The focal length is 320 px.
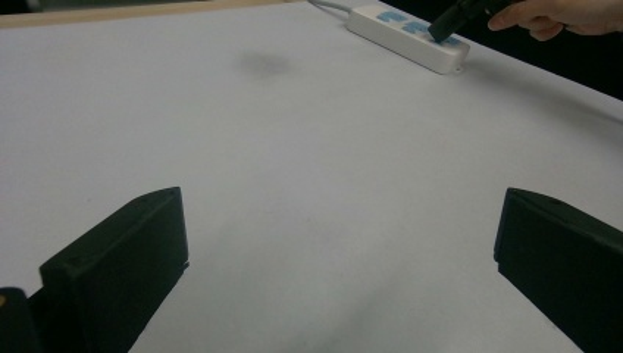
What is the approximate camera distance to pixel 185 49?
13.18 inches

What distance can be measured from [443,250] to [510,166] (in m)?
0.137

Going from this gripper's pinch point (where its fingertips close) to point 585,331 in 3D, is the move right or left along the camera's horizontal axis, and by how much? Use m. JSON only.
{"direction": "right", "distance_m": 0.048}

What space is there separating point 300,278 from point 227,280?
0.039 m

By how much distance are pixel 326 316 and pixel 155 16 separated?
1.288 ft

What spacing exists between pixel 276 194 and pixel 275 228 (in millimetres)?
27

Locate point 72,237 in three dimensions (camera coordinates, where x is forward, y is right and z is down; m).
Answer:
(0.167, -0.126, 0.032)

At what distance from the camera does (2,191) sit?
0.179 metres

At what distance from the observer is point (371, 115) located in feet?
0.999

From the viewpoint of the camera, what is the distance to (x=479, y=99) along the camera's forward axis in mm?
374

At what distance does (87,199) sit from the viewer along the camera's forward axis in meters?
0.185

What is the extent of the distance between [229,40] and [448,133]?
0.861 ft

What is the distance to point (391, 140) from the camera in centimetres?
28.1

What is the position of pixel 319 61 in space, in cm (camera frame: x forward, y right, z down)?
(37.1, 0.9, -13.5)

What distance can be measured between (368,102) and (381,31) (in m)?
0.169

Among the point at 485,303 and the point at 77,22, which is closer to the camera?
the point at 485,303

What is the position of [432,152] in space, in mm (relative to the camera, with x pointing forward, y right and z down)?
(280, 106, -22)

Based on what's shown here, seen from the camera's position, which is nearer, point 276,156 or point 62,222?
point 62,222

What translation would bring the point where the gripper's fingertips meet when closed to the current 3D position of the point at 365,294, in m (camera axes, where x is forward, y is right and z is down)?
(0.059, 0.019, 0.056)

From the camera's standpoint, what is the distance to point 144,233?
6.8cm

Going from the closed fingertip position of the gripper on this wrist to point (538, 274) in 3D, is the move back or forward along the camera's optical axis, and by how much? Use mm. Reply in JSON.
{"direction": "back", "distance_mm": 37}

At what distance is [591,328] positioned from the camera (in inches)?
2.58

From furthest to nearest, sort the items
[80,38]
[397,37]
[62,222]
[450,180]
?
[397,37] > [80,38] > [450,180] > [62,222]

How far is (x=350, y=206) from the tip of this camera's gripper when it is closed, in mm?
105

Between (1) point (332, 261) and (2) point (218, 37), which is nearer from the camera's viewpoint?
(1) point (332, 261)

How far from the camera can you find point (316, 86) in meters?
0.328

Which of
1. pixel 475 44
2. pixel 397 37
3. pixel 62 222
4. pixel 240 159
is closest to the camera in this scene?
pixel 62 222
